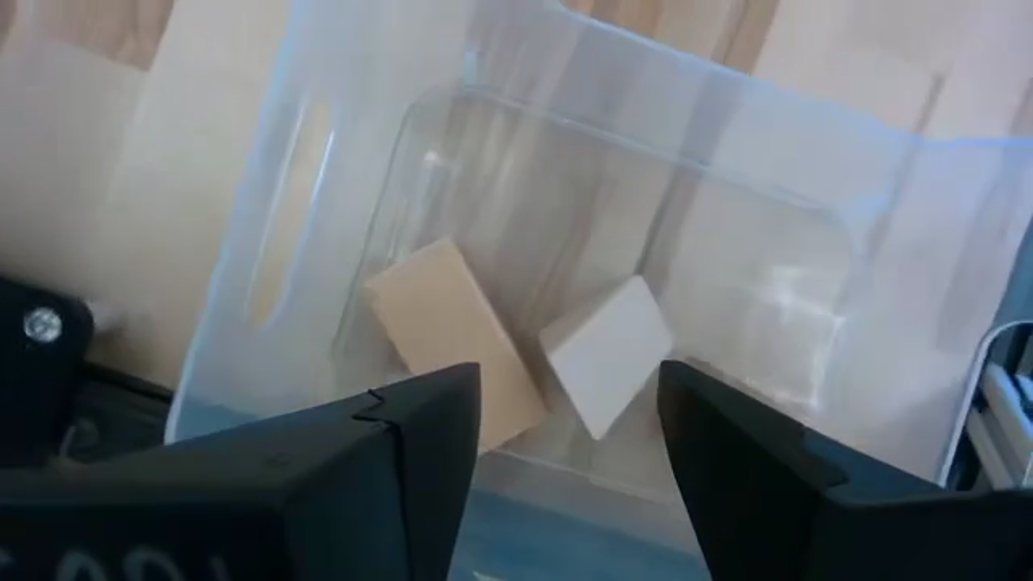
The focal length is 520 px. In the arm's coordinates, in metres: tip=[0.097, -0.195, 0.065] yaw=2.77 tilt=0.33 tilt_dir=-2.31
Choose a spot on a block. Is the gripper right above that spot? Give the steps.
Block: pixel (428, 300)
Spot straight below the gripper: (524, 340)
Error right in the picture ~ -0.032 m
Error up in the picture ~ 0.016 m
Picture right, in the arm's axes = (cos(yaw), sin(yaw)) = (cos(2.77), sin(2.77)) = (-0.932, 0.363)
Picture up, in the arm's axes = (-sin(yaw), cos(yaw)) = (-0.363, -0.932)
Move = error right * picture right + error up * picture up = -0.032 * (-0.932, 0.363) + 0.016 * (-0.363, -0.932) = (0.024, -0.027) m
New position = tip + move = (0.097, -0.195) + (0.024, -0.027) = (0.121, -0.222) m
Length of the move = sqrt(0.024**2 + (-0.027)**2) = 0.036 m
Lined up (within 0.02 m)? 0.036 >= 0.02, so no
